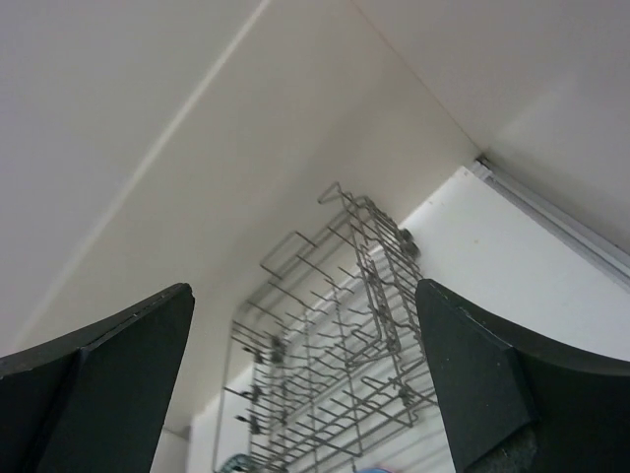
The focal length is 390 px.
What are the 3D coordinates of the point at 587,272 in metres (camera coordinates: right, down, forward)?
(0.397, 0.048, 0.565)

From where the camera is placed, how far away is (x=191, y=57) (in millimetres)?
741

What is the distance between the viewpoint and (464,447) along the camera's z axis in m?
0.10

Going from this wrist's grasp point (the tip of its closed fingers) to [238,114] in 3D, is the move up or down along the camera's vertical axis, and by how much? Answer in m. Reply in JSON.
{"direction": "up", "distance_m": 0.267}

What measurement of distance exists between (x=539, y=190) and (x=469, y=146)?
0.23m

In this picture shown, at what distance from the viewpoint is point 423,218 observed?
2.972ft

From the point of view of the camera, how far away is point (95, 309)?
3.191 ft

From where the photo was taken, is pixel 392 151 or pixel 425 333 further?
pixel 392 151

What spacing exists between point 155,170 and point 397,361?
2.026ft

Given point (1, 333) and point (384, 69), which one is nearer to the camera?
point (384, 69)

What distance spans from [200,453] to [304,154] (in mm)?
865

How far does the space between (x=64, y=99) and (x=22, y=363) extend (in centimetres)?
85.4

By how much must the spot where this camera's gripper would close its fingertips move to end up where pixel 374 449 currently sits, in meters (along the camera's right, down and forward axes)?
(0.104, 0.343, 0.516)

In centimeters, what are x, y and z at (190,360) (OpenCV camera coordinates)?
(-35.4, 33.7, 108.3)

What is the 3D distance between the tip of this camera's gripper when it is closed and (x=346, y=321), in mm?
779

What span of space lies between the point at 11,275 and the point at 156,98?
572 millimetres

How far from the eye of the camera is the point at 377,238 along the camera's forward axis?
2.882 ft

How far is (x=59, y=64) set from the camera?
72.1cm

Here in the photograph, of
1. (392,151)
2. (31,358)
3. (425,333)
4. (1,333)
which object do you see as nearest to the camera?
(31,358)

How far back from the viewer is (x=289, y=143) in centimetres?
81.9

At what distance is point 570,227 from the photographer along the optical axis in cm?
63.1

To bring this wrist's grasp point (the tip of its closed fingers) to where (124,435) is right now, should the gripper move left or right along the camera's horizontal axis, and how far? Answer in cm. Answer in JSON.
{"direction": "left", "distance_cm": 4.4}

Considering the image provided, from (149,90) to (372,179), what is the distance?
19.70 inches

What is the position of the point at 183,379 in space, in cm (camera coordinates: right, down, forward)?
(-37.9, 39.9, 110.0)

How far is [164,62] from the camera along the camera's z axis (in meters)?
0.74

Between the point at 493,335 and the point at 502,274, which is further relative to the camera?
the point at 502,274

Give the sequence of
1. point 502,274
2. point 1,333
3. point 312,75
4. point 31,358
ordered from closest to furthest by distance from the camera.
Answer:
point 31,358 < point 502,274 < point 312,75 < point 1,333
